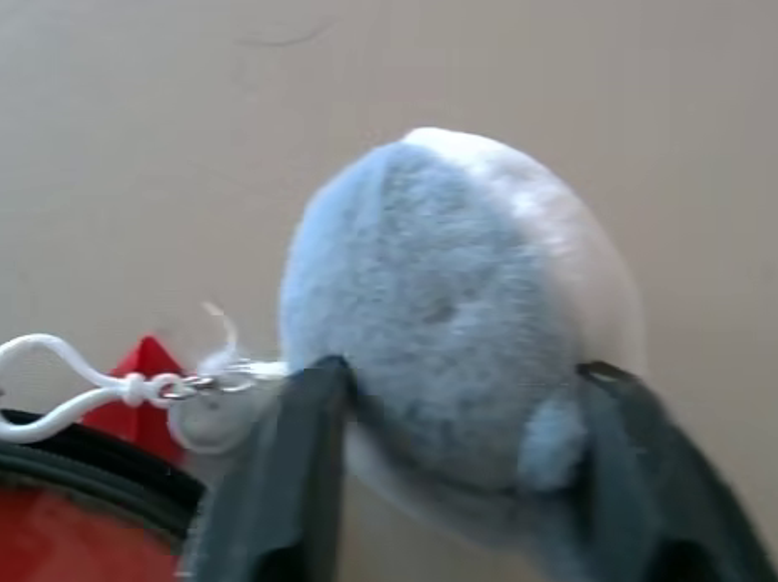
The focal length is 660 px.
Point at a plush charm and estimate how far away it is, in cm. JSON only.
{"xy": [453, 267], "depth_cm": 11.4}
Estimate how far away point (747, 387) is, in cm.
19.2
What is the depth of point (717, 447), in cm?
18.4
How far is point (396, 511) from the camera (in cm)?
17.3
